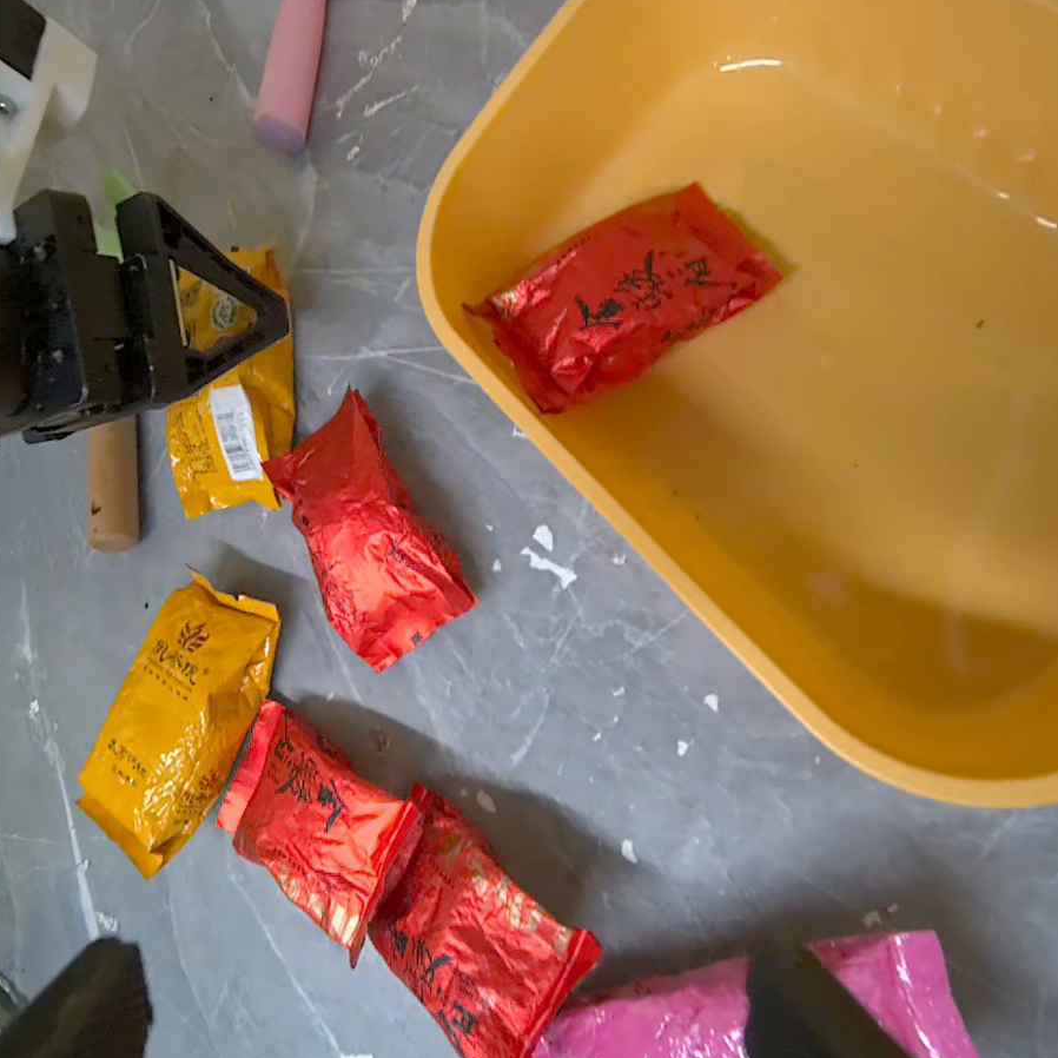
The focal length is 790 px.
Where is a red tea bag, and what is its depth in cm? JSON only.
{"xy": [661, 268], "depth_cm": 26.0}
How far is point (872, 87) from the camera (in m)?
0.266
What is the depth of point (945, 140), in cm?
25.5
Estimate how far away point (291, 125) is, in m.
0.374
